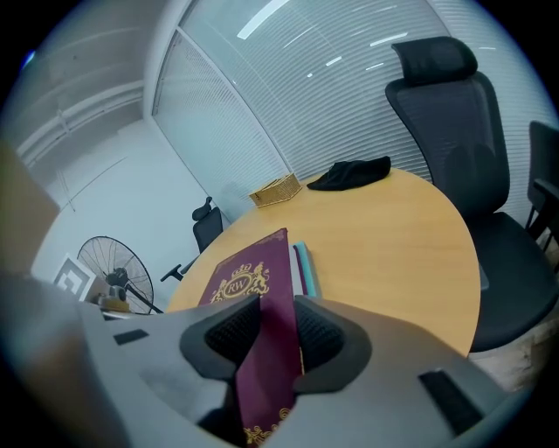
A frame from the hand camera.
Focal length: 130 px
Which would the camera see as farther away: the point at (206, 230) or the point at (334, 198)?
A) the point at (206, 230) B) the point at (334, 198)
A) the point at (206, 230)

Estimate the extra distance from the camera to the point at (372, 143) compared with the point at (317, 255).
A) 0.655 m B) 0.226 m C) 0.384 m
B) 0.226 m

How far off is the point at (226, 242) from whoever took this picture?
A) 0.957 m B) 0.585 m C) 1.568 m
B) 0.585 m

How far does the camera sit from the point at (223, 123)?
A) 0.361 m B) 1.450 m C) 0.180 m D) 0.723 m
D) 0.723 m

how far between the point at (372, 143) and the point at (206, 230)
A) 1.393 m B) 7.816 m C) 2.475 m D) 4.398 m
A) 1.393 m

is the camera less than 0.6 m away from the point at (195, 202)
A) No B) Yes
A) No

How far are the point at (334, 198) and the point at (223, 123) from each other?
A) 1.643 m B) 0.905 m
B) 0.905 m

